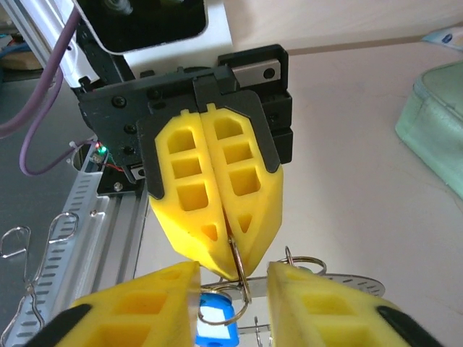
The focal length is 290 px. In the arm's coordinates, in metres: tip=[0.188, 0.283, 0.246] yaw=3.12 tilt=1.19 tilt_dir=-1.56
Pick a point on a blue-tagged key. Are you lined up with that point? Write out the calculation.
Blue-tagged key: pixel (215, 306)
Going straight down, the gripper lands at: (234, 274)
Error right in the image ~ -0.010 m
Error up in the image ~ -0.003 m
Image right, in the arm's axes = (cos(yaw), sin(yaw)) = (cos(3.12), sin(3.12)) = (-1.000, 0.022)
Image up, in the arm's axes = (-sin(yaw), cos(yaw)) = (-0.022, -1.000)
Move = error right * image right + error up * image up = -0.010 * (-1.000, 0.022) + (-0.003) * (-0.022, -1.000) = (0.010, 0.003) m
Goal = tip + move = (0.188, 0.283) + (0.010, 0.003) = (0.198, 0.286) m
Length of the move = sqrt(0.010**2 + 0.003**2) = 0.010 m
Lined up (within 0.02 m)? 0.010 < 0.02, so yes
